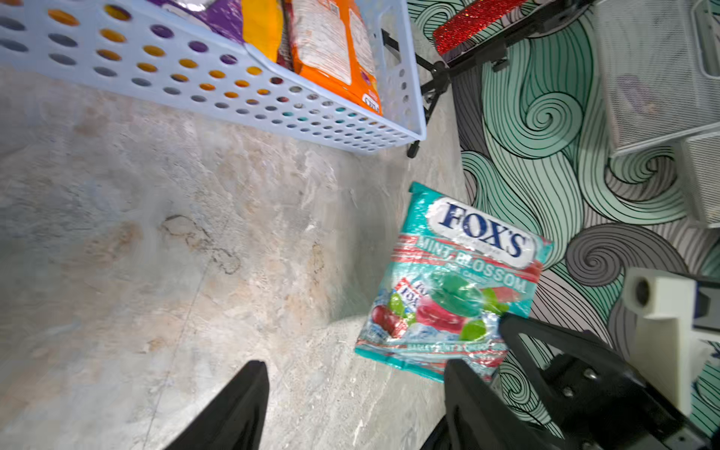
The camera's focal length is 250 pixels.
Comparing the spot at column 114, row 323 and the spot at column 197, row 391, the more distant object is the spot at column 197, row 391.
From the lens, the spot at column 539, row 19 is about 322 mm away.
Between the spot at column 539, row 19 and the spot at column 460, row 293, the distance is 351 mm.
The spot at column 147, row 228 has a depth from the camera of 155 mm.
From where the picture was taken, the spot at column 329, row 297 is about 259 mm away.
